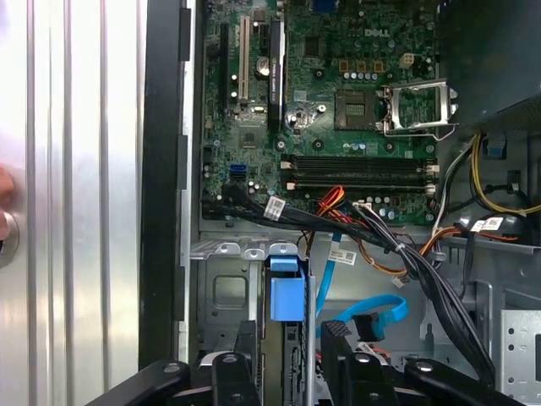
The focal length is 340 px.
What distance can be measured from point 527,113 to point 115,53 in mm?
405

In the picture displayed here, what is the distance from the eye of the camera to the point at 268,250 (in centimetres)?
21.1

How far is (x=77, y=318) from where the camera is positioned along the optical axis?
1.187 feet

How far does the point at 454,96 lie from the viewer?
325 millimetres

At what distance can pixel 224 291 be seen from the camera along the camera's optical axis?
0.360 metres

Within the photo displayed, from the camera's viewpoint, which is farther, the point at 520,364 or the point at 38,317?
the point at 38,317

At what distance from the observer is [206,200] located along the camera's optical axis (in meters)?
0.324

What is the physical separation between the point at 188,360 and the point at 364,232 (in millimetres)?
177

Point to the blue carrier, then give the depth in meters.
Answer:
(286, 292), 0.207 meters

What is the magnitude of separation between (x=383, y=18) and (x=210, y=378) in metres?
0.385

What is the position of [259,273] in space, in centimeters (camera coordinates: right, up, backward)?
(-0.5, -4.3, -21.6)

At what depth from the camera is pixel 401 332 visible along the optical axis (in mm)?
365

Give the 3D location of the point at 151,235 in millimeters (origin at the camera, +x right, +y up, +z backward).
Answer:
(-66, -16, -189)

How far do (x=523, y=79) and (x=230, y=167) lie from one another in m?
0.252

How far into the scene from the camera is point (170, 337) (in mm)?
188

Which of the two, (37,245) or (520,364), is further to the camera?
(37,245)

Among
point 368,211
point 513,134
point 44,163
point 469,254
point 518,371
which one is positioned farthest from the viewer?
point 44,163

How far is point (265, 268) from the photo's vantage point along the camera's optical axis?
212 mm
